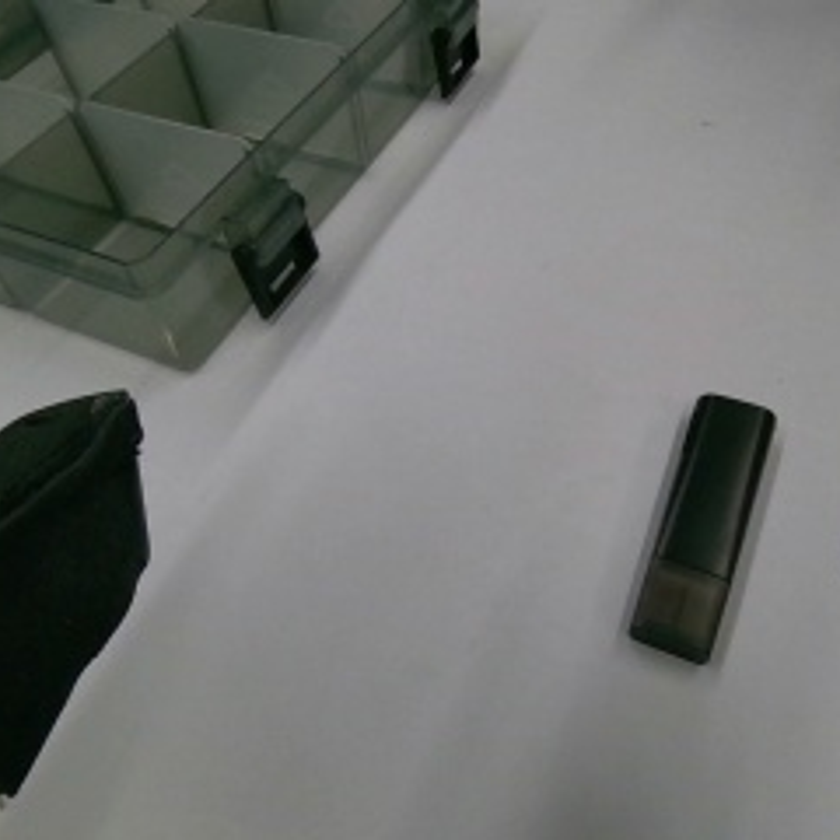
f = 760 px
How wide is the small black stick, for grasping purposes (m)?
roughly 0.017 m
